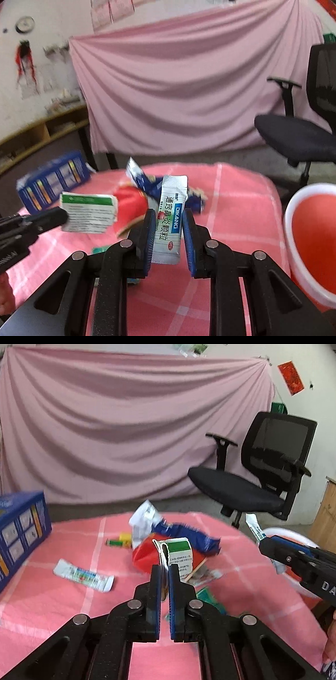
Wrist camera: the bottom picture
The distance from the camera to the black office chair seen at (261, 470) is 941 mm.
As for the point at (124, 445) and the red packet seen at (145, 554), the farther away is the point at (124, 445).
The depth of the pink checked tablecloth seen at (47, 618) is 123 mm.
